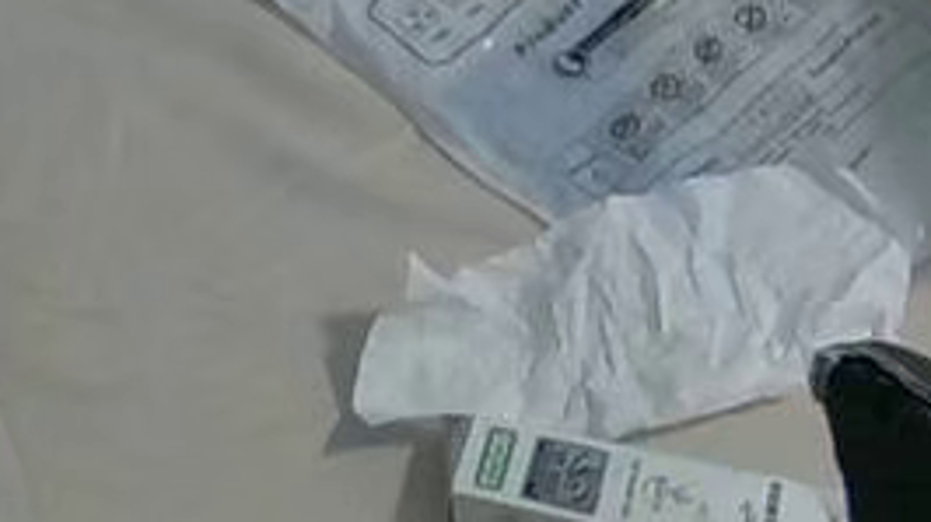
### how far away is the white paper at pixel column 684, row 299 from the long white printed plastic wrapper at pixel column 575, row 15
[cm] Digits only.
15.8

### Farther one, the long white printed plastic wrapper at pixel column 575, row 15 or the white paper at pixel column 684, row 299?
long white printed plastic wrapper

